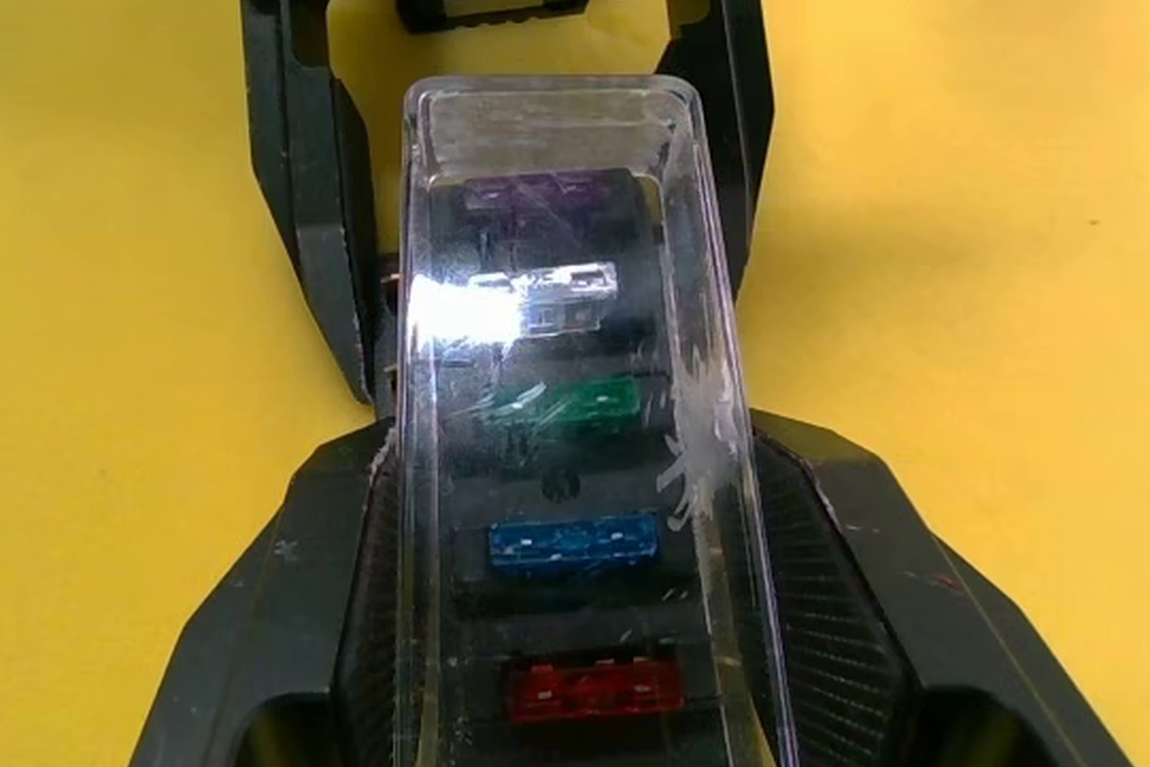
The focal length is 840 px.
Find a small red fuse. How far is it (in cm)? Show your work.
Pixel: (609, 687)
Opposite edges: (506, 695), (680, 682)
Span in pixels = √((680 − 506)² + (695 − 682)²) = 174 px
Physical span ≈ 1.7 cm
Depth = focal length × physical span / span in pixels = 840 × 1.7 / 174 = 8.2 cm
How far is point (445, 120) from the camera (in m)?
0.11
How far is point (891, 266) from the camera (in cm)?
14.7
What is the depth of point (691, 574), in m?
0.09
